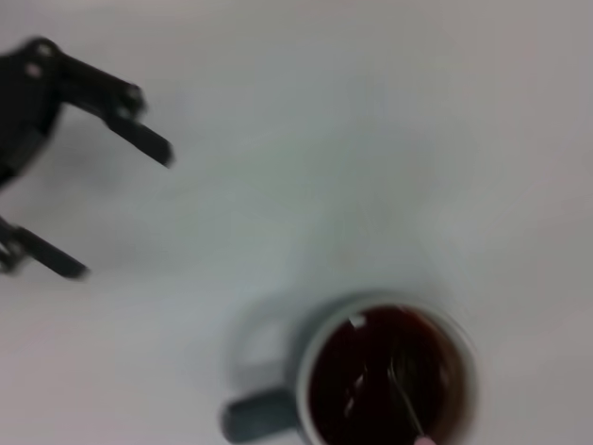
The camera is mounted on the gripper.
Input: I want to know how far the liquid located at (375, 403) is from the camera. A rough figure will do.
Output: Approximately 308 millimetres.
Input: How far from the camera would you say the spot at pixel (584, 161) is? A rough figure will do.
Output: Approximately 355 millimetres.
Input: depth check: the spot at pixel (72, 388) beyond the spot at pixel (561, 11)?
Output: No.
Input: distance from the spot at pixel (584, 161) to the liquid located at (375, 403)? A rough figure will do.
Output: Approximately 197 millimetres.
Input: Find the distance between the spot at pixel (364, 274) and the camera. A rough figure will do.
Output: Approximately 337 millimetres.
